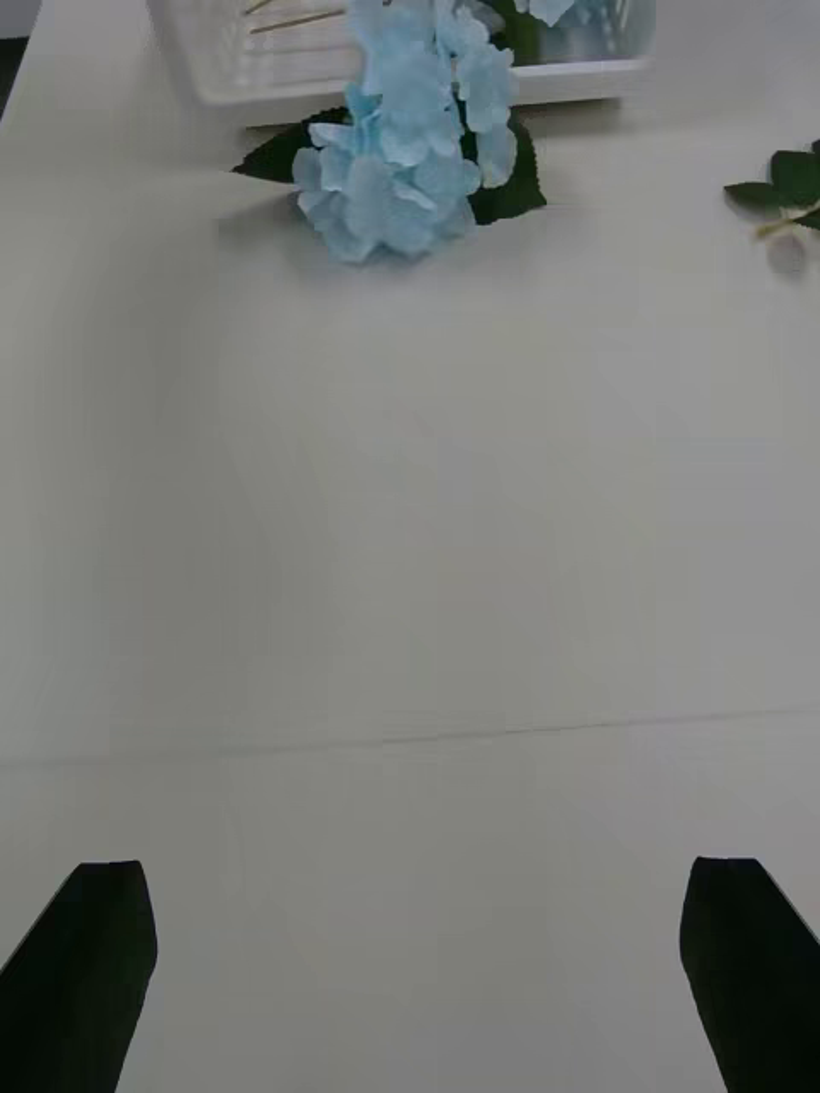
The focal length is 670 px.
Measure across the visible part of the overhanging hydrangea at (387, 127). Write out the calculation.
Real size: about 18.0 cm
Edge pixels: (246, 159), (511, 100)
Apparent size = sqrt((511 - 246)^2 + (159 - 100)^2) = 271 px
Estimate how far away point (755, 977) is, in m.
0.086
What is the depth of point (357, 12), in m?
0.375
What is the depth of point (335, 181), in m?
0.414
